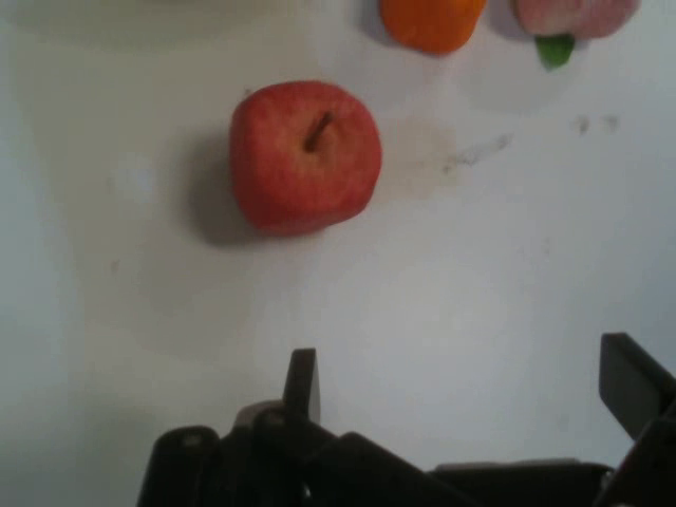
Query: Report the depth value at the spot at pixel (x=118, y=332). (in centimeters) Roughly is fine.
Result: 30 centimeters
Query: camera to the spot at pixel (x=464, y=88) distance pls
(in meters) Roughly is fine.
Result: 0.37 meters
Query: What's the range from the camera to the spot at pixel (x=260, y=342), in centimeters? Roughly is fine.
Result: 32 centimeters
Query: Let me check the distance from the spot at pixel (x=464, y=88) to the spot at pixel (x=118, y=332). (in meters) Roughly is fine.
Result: 0.23 meters
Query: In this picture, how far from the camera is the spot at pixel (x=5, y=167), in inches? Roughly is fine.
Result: 12 inches
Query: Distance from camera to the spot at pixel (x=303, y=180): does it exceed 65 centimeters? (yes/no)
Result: no
